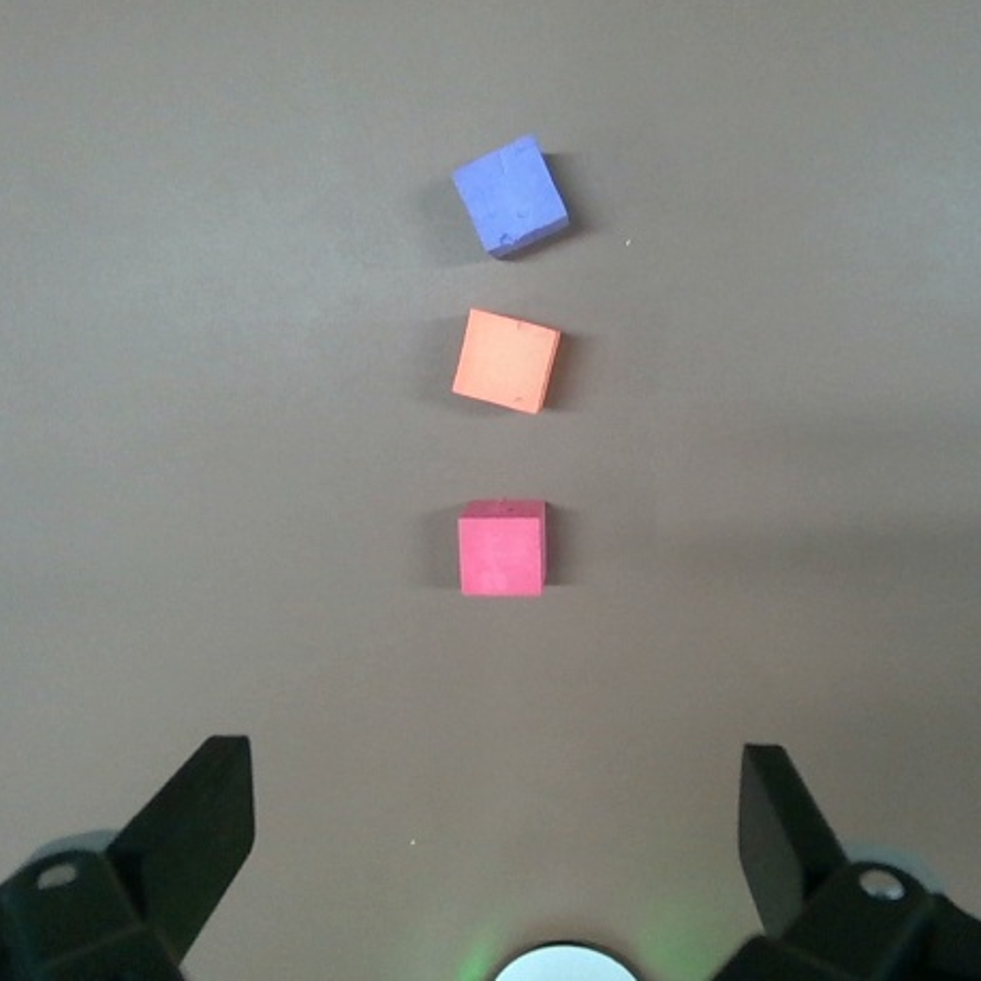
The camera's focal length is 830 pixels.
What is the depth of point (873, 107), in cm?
59.1
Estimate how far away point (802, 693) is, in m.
0.673
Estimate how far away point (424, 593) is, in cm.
67.4
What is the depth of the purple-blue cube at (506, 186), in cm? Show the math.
Real size ≈ 6.4 cm
Edge pixels: (490, 152), (532, 240)
Size in the image = √((532 − 490)² + (240 − 152)²) = 98 px
Depth = focal length × real size / size in the image = 830 × 6.4 / 98 = 54.2 cm
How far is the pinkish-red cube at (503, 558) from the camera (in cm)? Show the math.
Real size ≈ 7.1 cm
Edge pixels: (503, 501), (503, 597)
Size in the image = 597 − 501 = 96 px
Depth = focal length × real size / size in the image = 830 × 7.1 / 96 = 61.4 cm
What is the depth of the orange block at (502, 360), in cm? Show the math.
Real size ≈ 6.5 cm
Edge pixels: (461, 350), (550, 373)
Size in the image = √((550 − 461)² + (373 − 350)²) = 92 px
Depth = focal length × real size / size in the image = 830 × 6.5 / 92 = 58.6 cm
